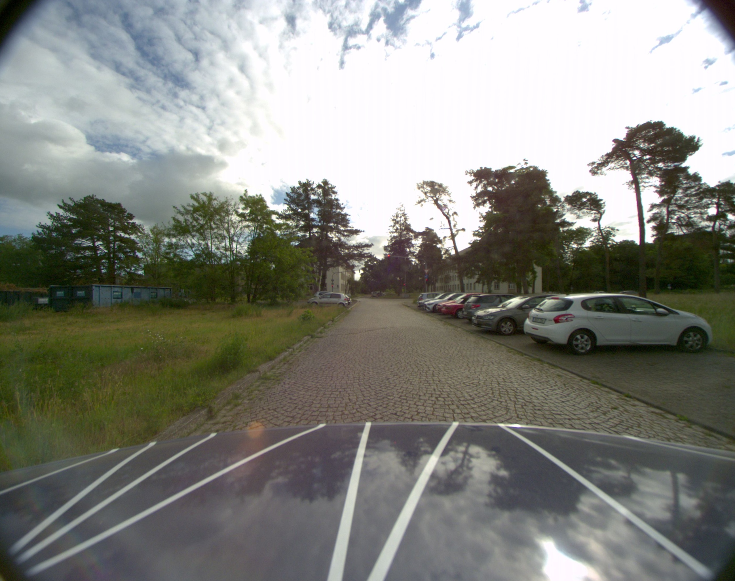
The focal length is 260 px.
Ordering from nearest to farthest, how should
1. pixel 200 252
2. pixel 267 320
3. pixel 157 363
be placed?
pixel 157 363 < pixel 267 320 < pixel 200 252

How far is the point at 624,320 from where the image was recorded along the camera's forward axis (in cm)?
618

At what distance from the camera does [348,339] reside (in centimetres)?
911

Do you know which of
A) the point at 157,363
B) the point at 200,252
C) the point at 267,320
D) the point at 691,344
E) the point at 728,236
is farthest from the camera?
the point at 728,236

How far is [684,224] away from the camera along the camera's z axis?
134ft

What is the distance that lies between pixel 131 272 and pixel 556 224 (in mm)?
70251

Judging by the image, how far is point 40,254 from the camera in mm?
46711

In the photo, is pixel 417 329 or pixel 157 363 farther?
pixel 417 329

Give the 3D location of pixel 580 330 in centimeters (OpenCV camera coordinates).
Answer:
(508, 90, 621)

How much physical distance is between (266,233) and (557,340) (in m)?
22.3

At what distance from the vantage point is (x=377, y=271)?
79.9 metres

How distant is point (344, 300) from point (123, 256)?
4869 cm

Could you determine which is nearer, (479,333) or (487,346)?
(487,346)

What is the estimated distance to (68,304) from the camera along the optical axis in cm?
1537

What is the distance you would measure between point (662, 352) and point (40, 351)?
14877 mm

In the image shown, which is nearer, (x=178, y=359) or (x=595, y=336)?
(x=178, y=359)

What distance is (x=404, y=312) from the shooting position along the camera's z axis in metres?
22.3

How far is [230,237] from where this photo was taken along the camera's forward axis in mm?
21619

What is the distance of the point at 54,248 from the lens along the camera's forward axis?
3944 cm

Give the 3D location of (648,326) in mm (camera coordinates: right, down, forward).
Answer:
(6679, 796, 6162)

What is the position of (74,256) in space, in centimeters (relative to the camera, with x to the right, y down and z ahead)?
(-4712, -590, 4126)

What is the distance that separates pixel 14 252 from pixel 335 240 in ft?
185

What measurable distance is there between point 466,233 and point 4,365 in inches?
1709
